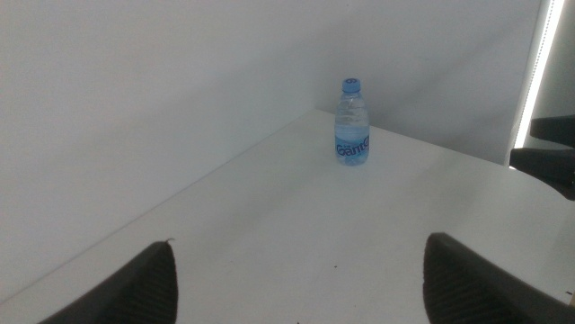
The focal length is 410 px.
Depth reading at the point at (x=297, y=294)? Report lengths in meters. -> 0.556 metres
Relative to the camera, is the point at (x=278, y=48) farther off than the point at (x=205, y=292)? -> yes
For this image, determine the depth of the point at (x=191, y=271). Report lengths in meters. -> 0.621 metres
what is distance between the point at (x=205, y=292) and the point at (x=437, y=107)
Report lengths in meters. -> 0.640 metres
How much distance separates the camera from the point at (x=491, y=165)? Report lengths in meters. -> 0.724 metres
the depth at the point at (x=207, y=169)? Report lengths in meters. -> 0.807 metres
